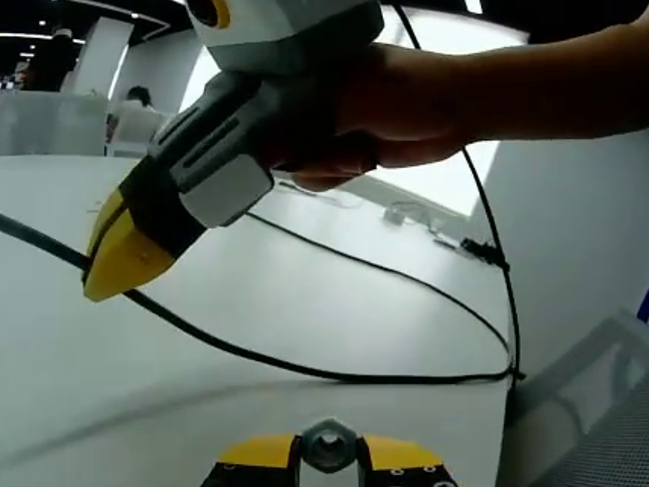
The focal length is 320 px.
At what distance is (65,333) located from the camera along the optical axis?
0.541 ft

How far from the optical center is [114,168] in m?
0.714

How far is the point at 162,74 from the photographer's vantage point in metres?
4.418

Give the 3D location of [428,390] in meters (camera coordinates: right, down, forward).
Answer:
(0.097, 0.132, 0.260)

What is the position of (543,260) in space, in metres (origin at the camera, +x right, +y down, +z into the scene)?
(1.564, 0.065, 1.911)

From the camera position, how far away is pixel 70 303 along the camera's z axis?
7.72 inches

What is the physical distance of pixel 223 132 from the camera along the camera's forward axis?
0.358ft

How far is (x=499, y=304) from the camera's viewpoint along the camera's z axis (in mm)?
708

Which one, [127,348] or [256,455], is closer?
[256,455]

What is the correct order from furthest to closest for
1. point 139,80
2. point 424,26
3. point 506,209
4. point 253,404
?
point 139,80
point 424,26
point 506,209
point 253,404

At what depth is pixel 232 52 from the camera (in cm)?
11.6

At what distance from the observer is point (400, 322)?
0.388 m

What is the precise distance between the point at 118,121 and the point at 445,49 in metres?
2.907

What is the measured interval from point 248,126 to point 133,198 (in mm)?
56

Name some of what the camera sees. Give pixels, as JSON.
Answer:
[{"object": "small grey cable gland", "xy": [327, 445]}]

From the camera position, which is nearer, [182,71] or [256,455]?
[256,455]

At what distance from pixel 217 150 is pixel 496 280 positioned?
1200 mm

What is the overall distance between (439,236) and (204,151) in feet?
5.878
